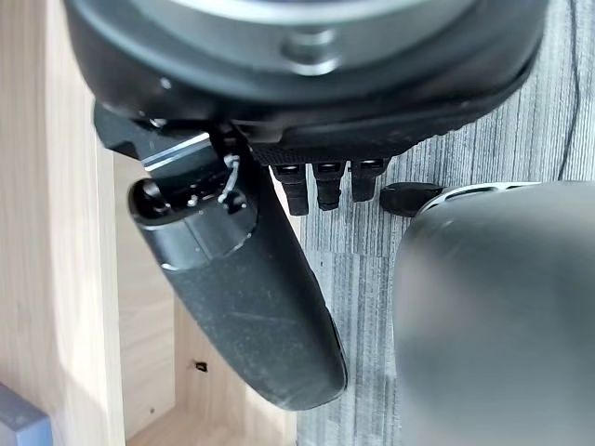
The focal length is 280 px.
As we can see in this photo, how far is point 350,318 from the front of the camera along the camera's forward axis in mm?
630

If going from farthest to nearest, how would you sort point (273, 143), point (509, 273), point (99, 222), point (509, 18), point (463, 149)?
point (463, 149), point (99, 222), point (509, 273), point (273, 143), point (509, 18)

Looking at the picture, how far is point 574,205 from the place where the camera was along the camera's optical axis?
131 millimetres

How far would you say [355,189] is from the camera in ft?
0.477

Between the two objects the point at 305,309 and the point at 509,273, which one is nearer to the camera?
the point at 305,309

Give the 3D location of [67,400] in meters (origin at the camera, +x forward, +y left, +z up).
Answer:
(0.304, 0.249, -0.182)

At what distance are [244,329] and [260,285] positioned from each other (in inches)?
0.54

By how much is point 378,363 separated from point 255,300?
24.96 inches

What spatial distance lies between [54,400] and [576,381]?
454 mm

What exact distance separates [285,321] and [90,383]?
1.057 ft

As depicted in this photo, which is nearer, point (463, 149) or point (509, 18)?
point (509, 18)

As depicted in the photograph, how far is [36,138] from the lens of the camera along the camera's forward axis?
0.287 m

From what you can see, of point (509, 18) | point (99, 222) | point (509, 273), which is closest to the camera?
point (509, 18)

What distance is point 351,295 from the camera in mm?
623

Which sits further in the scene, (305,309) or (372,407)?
(372,407)

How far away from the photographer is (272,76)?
0.142 feet

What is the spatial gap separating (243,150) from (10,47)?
1.358ft

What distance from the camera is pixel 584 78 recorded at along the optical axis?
43.9cm

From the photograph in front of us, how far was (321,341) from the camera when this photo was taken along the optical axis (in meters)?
0.081

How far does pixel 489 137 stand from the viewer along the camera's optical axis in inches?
19.44

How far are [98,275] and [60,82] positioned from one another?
0.608ft

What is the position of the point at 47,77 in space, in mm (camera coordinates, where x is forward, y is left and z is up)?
(272, 243, 151)

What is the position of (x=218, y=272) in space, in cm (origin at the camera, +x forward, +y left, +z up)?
(6.4, 1.8, -0.9)
